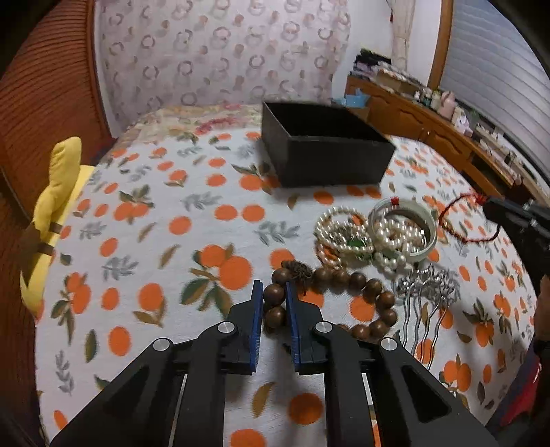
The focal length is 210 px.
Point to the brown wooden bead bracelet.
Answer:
(358, 280)

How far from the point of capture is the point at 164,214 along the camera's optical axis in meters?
0.177

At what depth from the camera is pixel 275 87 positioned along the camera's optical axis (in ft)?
5.536

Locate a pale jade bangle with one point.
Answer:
[404, 224]

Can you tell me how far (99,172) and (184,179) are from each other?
15.9 centimetres

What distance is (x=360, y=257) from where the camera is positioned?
0.157 m

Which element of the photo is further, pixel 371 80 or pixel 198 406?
pixel 371 80

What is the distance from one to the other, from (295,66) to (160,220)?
6.909 feet

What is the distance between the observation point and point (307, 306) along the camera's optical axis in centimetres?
9.3

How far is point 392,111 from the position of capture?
1.335 meters

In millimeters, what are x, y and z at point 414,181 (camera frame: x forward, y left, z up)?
(258, -207, 78)

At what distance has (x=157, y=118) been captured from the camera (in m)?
0.928

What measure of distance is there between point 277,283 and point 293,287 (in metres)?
0.025

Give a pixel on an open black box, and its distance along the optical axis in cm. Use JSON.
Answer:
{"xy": [323, 144], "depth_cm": 17.6}

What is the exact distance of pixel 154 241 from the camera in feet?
0.515

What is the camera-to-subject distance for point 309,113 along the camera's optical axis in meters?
0.263

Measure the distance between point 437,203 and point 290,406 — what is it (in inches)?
11.77

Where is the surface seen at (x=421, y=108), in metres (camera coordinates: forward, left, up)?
(1.081, -1.099, 0.942)

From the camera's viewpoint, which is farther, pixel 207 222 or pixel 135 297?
pixel 207 222

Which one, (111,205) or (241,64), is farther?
(241,64)

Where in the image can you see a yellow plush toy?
(58, 206)
